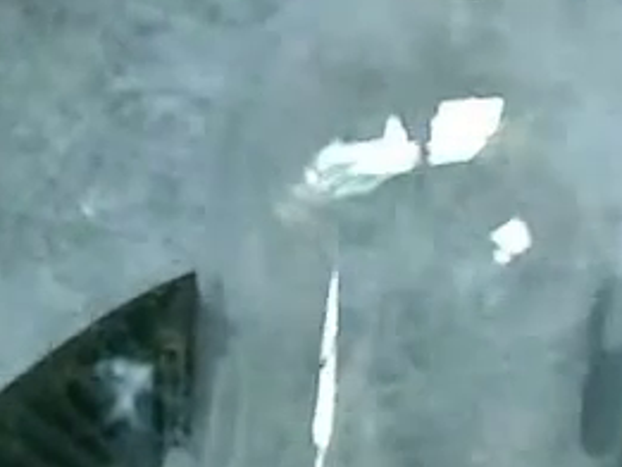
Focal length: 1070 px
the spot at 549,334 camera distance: 11.3 centimeters
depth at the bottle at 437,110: 10.8 centimeters
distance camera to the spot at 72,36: 11.5 centimeters
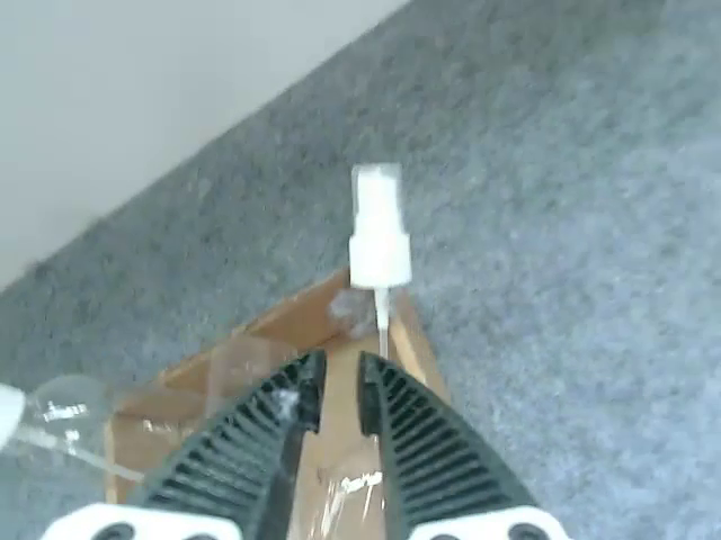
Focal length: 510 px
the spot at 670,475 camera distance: 17.2 centimeters
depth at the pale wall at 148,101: 30.0 centimeters
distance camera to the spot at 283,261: 27.9 centimeters
